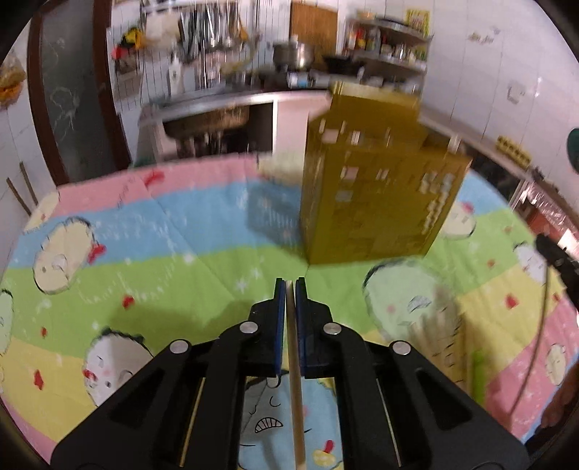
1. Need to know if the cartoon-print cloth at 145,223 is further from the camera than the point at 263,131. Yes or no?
no
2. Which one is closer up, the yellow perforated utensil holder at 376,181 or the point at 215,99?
the yellow perforated utensil holder at 376,181
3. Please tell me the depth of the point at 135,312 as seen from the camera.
roughly 16.7 cm
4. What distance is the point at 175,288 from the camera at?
roughly 19.2 cm
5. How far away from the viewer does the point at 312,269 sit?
roughly 22.0 cm
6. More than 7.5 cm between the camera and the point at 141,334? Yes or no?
yes
